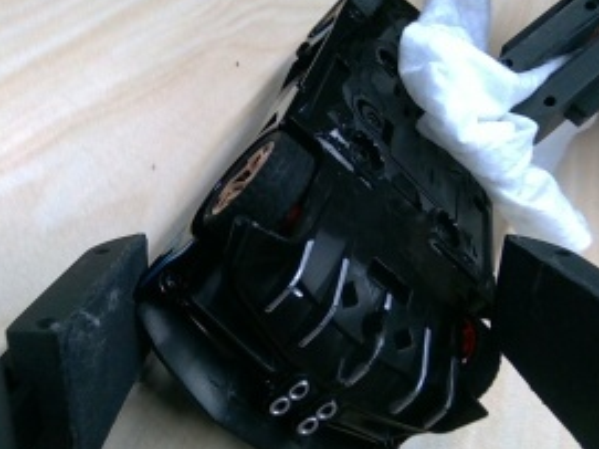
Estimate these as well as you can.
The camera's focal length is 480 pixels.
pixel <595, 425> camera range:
7 centimetres.
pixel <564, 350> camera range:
7 centimetres.
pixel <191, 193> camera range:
13 centimetres.
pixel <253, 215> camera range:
8 centimetres.
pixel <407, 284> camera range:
8 centimetres.
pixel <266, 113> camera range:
16 centimetres.
